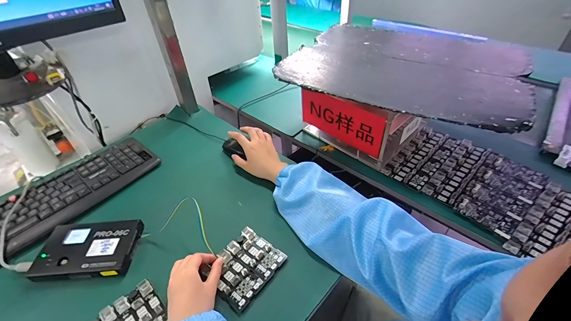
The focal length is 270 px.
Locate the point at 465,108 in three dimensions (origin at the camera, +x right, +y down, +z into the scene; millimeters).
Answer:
(347, -101, 526)

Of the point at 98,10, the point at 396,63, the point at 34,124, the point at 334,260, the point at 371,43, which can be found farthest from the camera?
the point at 34,124

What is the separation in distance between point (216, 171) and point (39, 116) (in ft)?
5.231

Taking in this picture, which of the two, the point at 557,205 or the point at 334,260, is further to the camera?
the point at 557,205

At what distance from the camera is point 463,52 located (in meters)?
0.683

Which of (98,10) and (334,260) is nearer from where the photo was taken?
(334,260)

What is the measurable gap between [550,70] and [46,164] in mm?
2390

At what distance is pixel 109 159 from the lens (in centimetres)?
64.6

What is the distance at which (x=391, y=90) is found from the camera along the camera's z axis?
1.956 feet

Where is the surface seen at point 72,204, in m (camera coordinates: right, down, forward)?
(-0.430, 0.088, 0.551)

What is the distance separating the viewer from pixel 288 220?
519 millimetres

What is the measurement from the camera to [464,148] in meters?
0.674

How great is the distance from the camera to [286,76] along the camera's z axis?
0.653 metres

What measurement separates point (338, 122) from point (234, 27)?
0.518 m

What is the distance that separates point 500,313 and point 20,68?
2.529ft

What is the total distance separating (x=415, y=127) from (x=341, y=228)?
1.327 feet

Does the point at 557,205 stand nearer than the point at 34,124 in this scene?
Yes

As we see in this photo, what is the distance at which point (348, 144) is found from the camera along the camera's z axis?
67.6 centimetres

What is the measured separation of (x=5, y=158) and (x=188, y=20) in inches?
76.28

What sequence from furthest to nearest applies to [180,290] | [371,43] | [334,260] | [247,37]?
[247,37] > [371,43] > [334,260] > [180,290]

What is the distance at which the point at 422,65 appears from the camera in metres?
0.658

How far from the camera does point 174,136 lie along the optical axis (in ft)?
2.419

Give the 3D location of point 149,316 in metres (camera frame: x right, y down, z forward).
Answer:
(-0.203, 0.234, 0.408)
